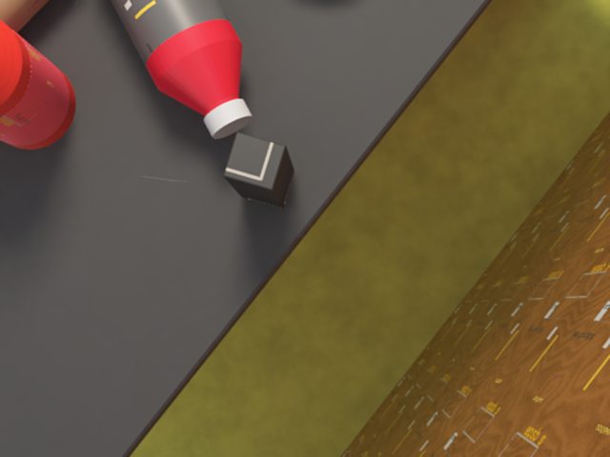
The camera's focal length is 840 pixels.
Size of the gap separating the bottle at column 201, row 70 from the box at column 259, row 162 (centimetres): 1.9 centimeters
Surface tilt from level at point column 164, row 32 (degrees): 18 degrees
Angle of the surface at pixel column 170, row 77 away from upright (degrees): 37 degrees
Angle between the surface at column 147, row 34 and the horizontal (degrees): 40 degrees
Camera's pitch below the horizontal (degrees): 84 degrees
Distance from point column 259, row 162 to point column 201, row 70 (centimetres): 8.8 centimeters
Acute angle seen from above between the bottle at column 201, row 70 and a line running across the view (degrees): 62 degrees
